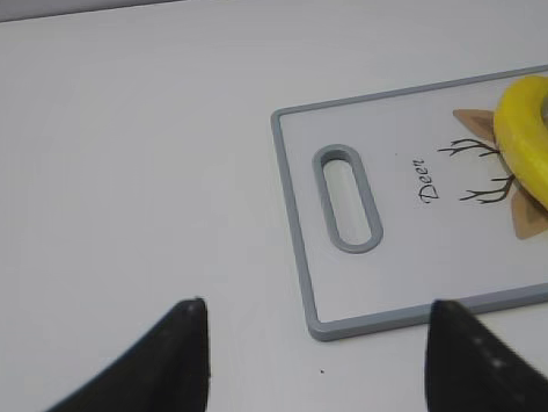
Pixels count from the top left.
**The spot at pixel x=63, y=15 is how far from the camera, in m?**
0.679 meters.

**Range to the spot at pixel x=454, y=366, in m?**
0.098 meters.

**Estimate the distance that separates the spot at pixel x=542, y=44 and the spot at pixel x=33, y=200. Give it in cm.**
49.3 centimeters.

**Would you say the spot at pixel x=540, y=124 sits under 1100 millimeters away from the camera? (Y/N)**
Y.

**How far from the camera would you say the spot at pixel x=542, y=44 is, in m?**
0.546 meters.

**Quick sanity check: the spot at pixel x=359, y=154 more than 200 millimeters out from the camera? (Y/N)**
Y.

